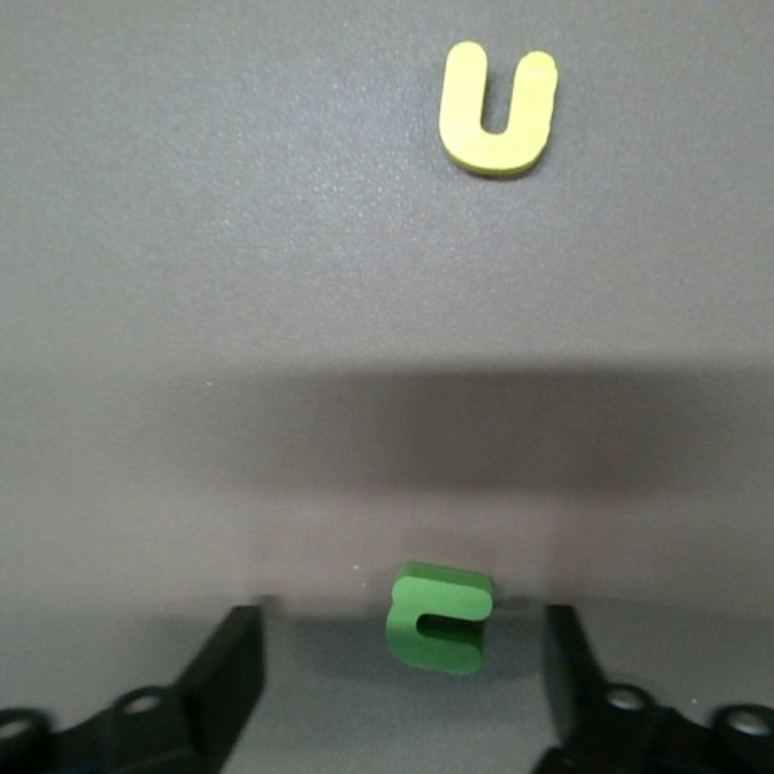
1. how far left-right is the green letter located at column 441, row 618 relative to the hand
1.0 centimeters to the right
